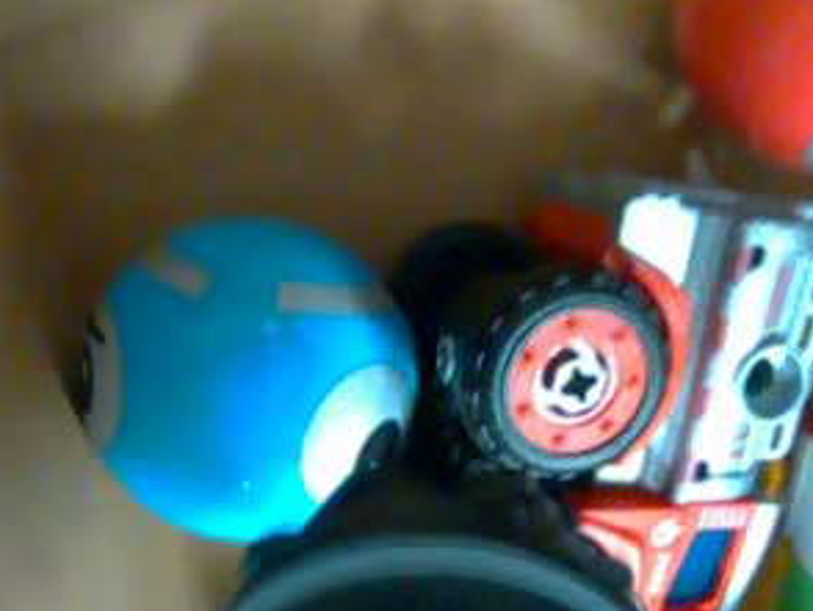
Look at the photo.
Quick check: width of the blue ball @ (250, 369)?
(a) 0.02 meters
(b) 0.01 meters
(c) 0.05 meters
(d) 0.03 meters
-> c
Work out how far the blue ball @ (250, 369) is from the camera's viewpoint.
(a) 0.14 meters
(b) 0.06 meters
-> a
